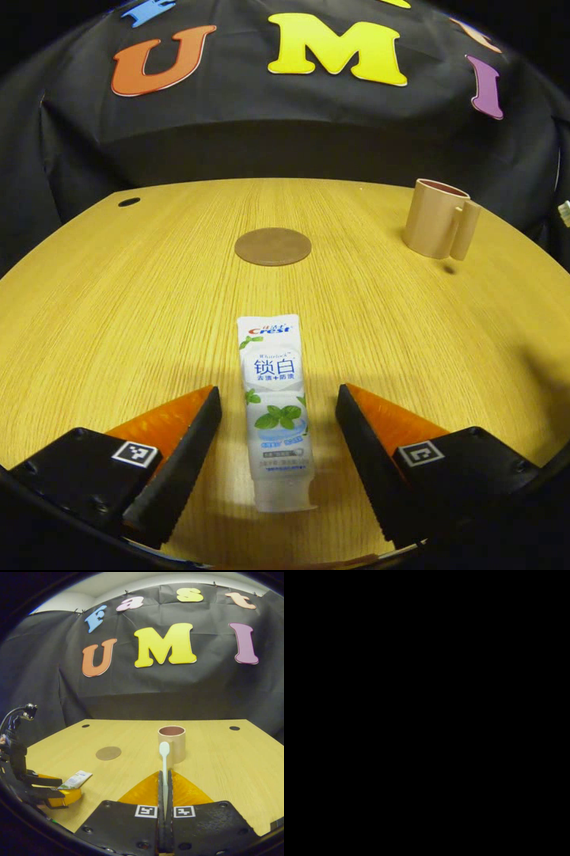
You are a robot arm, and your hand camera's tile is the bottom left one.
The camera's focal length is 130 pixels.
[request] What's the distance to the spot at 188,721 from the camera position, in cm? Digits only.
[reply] 63.3
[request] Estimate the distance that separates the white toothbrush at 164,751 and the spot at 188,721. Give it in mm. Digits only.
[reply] 513
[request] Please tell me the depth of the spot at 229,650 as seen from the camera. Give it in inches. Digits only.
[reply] 17.6
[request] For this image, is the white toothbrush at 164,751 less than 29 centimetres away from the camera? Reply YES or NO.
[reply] YES
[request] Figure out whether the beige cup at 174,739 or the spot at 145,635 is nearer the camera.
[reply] beige cup at 174,739
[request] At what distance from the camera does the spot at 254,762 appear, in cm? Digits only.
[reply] 21.3
